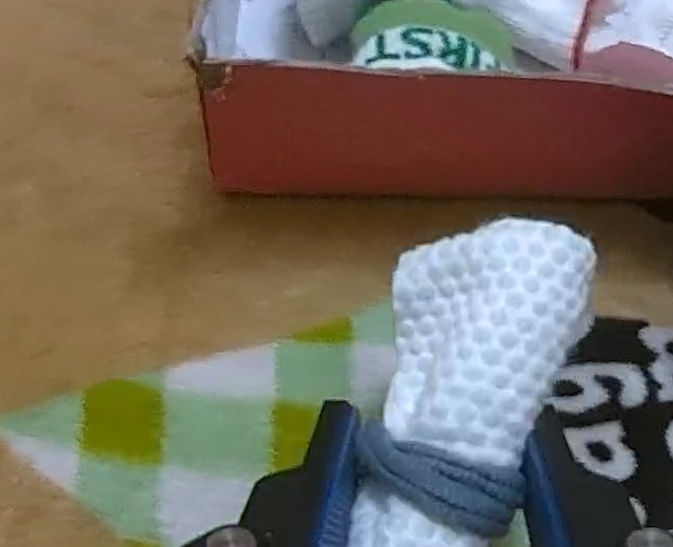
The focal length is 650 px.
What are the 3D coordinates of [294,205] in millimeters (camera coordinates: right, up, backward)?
(-12, 19, -183)

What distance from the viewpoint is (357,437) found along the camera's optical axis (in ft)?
0.365

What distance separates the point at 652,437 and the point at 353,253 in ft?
0.311

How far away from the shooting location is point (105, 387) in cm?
14.7

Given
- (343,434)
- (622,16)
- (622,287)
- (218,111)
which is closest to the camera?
(343,434)

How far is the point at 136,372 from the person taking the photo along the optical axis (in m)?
0.151

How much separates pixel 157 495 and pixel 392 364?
6.5cm

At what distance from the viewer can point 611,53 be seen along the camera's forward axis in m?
0.173

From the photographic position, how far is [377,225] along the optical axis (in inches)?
7.11

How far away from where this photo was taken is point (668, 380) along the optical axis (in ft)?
0.525

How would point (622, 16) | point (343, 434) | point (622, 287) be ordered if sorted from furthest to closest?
point (622, 16) → point (622, 287) → point (343, 434)

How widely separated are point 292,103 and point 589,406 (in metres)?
0.107

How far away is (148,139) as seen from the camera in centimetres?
19.1

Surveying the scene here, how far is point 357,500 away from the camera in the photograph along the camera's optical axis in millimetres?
108

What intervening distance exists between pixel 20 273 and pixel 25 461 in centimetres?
5.4

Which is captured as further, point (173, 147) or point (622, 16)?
point (622, 16)

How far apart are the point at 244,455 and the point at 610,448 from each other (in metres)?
0.089

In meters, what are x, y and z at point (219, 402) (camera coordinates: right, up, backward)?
(-0.028, -0.030, -0.148)

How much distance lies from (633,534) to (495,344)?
0.143 feet

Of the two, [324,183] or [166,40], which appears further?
[166,40]

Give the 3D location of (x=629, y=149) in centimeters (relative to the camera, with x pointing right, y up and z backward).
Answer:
(8.0, 3.4, -16.2)

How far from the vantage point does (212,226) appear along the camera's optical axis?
17.7 cm
